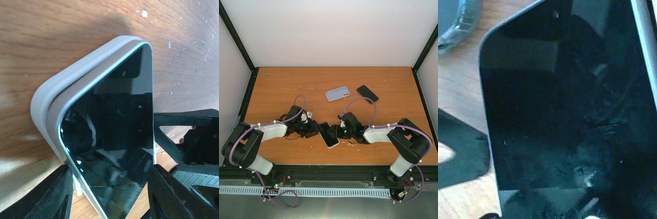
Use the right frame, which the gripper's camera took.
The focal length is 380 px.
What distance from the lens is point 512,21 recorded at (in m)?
0.137

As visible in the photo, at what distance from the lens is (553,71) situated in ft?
0.394

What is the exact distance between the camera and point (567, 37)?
115 millimetres

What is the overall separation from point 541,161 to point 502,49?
0.044m

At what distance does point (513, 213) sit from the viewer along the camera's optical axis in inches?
5.42

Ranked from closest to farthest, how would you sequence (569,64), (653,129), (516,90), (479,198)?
(653,129)
(569,64)
(516,90)
(479,198)

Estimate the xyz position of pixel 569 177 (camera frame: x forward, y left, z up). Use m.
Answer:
(0.116, -0.007, -0.021)

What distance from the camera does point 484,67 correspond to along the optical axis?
0.150m

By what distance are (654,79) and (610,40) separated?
0.018m

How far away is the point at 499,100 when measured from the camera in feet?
0.470

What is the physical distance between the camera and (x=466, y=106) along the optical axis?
8.33 inches

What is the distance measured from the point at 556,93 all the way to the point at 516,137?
26mm

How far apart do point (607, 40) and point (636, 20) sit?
0.010m

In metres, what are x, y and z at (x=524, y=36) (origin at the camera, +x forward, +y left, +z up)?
(0.131, 0.007, 0.025)

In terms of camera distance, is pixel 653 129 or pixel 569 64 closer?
pixel 653 129

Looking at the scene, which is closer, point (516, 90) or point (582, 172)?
point (582, 172)

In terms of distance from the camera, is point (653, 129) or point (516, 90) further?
point (516, 90)

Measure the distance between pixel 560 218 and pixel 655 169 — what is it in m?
0.040

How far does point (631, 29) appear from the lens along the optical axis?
0.098 m

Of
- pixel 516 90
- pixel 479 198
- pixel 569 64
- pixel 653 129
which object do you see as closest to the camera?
pixel 653 129

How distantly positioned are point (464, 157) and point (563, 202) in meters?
0.051

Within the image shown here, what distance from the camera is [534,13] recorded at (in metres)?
0.127

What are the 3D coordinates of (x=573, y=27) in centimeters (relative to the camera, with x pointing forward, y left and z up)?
(11.3, -0.8, 2.4)
